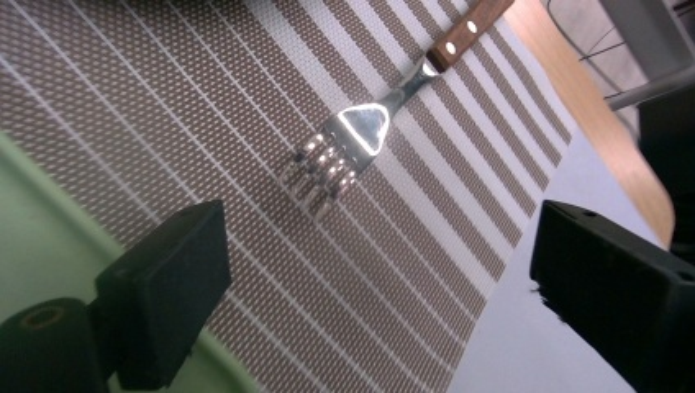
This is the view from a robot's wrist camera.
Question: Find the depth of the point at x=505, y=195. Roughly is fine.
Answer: Approximately 0.18 m

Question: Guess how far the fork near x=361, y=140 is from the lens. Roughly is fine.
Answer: Approximately 0.14 m

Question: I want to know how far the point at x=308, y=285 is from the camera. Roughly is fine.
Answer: Approximately 0.12 m

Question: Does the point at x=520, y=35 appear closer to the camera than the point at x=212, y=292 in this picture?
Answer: No

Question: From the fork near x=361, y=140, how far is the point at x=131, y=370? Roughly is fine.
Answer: Approximately 0.11 m

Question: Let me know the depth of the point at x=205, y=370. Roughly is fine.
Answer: Approximately 0.10 m

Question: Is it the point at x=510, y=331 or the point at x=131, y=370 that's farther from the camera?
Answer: The point at x=510, y=331

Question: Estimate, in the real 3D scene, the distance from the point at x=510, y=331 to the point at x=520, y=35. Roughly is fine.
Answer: Approximately 0.18 m

